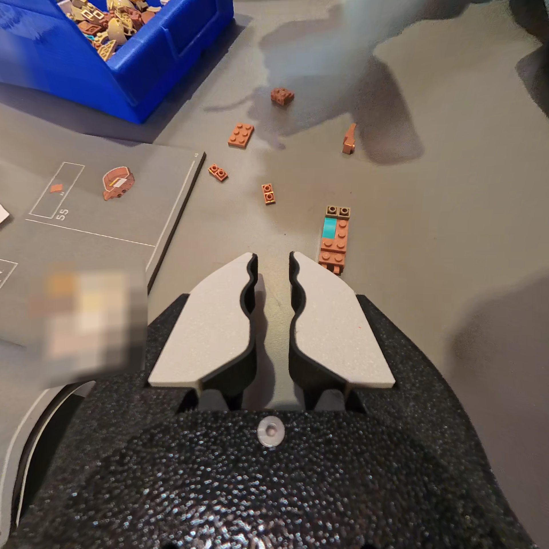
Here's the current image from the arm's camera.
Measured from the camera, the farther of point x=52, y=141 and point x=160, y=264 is point x=52, y=141.
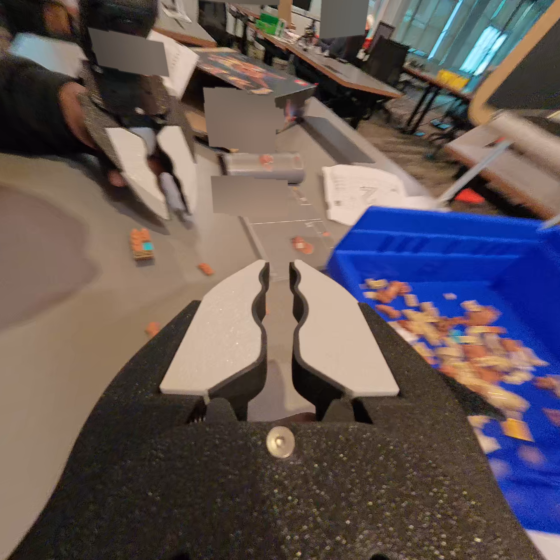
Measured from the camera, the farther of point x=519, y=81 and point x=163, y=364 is point x=519, y=81.
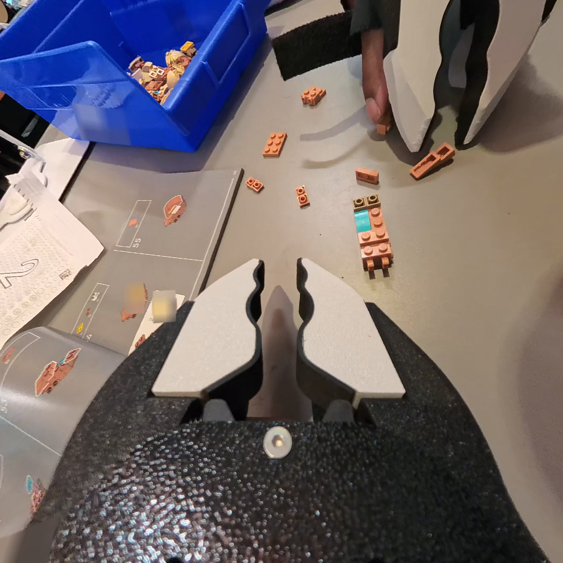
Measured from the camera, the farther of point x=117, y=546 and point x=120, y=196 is point x=120, y=196.
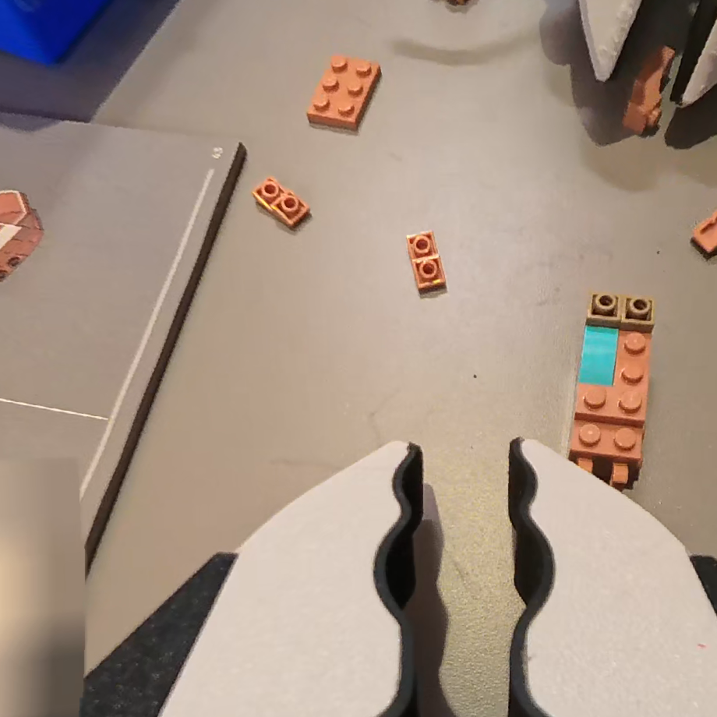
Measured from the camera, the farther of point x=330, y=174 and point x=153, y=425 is point x=330, y=174.
